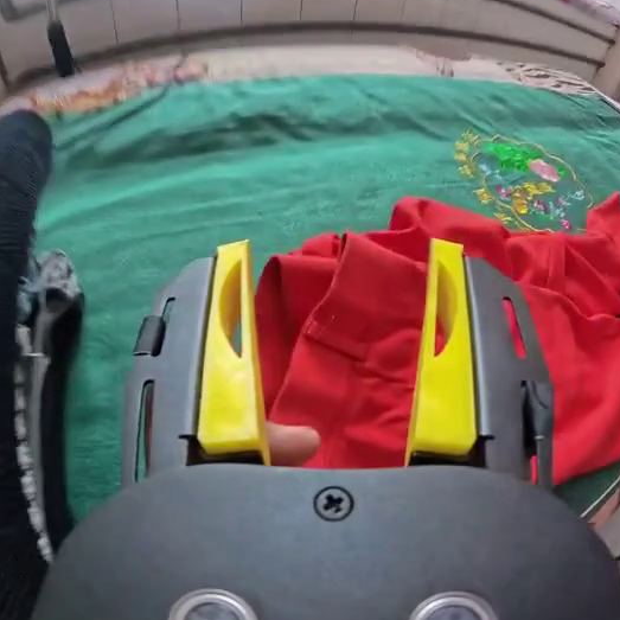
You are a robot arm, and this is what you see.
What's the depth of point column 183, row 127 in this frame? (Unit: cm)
It's about 56 cm away.
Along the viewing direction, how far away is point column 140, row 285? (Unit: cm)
It's about 41 cm away.
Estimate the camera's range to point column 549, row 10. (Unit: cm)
I'd say 130 cm.
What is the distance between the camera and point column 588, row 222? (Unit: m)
Looks like 0.50 m.
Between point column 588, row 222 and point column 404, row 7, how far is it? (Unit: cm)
It's about 160 cm.
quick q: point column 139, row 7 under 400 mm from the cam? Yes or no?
No
